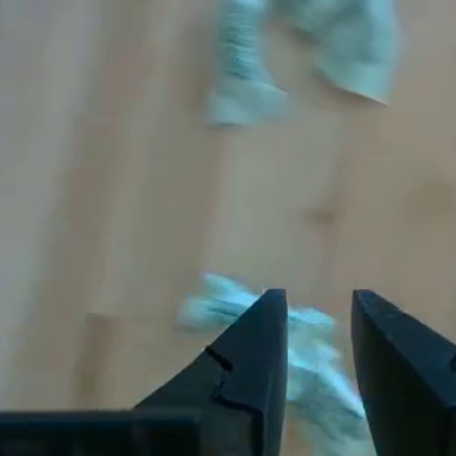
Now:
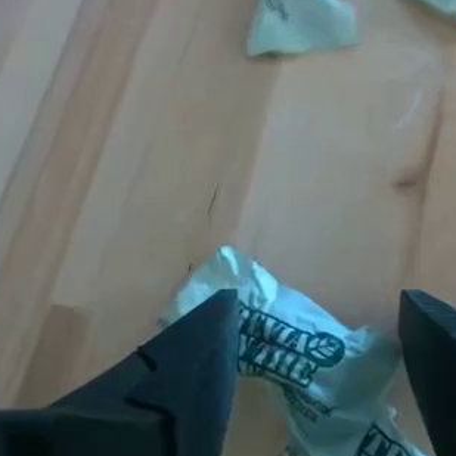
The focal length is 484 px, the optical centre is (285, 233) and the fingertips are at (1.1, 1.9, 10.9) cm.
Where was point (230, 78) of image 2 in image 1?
[193, 140]
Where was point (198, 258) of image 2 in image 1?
[187, 279]
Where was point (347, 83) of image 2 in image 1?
[279, 145]
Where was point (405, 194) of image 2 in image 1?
[320, 224]
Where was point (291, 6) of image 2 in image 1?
[237, 91]
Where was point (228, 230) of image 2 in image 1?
[202, 256]
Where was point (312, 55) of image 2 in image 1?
[252, 124]
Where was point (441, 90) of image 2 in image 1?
[345, 147]
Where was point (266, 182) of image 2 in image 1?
[225, 220]
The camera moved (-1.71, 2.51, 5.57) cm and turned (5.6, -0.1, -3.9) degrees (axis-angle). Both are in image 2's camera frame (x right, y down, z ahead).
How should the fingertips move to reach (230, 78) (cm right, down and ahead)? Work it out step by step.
In image 1: (193, 140)
Lens distortion: small
With the camera's turn undone = (193, 140) rotated by (-5.6, 0.1, 3.9) degrees = (200, 182)
Parallax in y = 182 − 78 = 104 px
Pixels from centre = 182 − 233 = -51 px
Depth = (focal length × move down − pixels from centre × move ahead) / parallax = (484 × 2.51 − (-51) × 5.57) / 104 = (1214.84 − (-284.07)) / 104 = 1498.91 / 104 = 14.4 cm
Right of the camera = (x − centre x) × depth / focal length = (230 − 285) × 14.4 / 484 = -1.6 cm
Down from the camera = (y − centre y) × depth / focal length = (78 − 233) × 14.4 / 484 = -4.6 cm
From the fingertips = (right, down, depth) − fingertips = (-1.6, -4.6, 14.4) − (1.1, 1.9, 10.9) = (-2.7, -6.5, 3.5) cm
Is that point where the fingertips would close? no
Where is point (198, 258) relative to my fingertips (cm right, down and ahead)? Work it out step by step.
In image 1: (187, 279)
Lens distortion: small
With the camera's turn undone = (187, 279) rotated by (-5.6, 0.1, 3.9) degrees = (182, 320)
Parallax in y = 320 − 258 = 62 px
Pixels from centre = 320 − 233 = 87 px
Depth = (focal length × move down − pixels from centre × move ahead) / parallax = (484 × 2.51 − 87 × 5.57) / 62 = (1214.84 − 484.59) / 62 = 730.25 / 62 = 11.8 cm
Right of the camera = (x − centre x) × depth / focal length = (198 − 285) × 11.8 / 484 = -2.1 cm
Down from the camera = (y − centre y) × depth / focal length = (258 − 233) × 11.8 / 484 = 0.6 cm
From the fingertips = (right, down, depth) − fingertips = (-2.1, 0.6, 11.8) − (1.1, 1.9, 10.9) = (-3.2, -1.3, 0.9) cm
Is that point where the fingertips would close? maybe
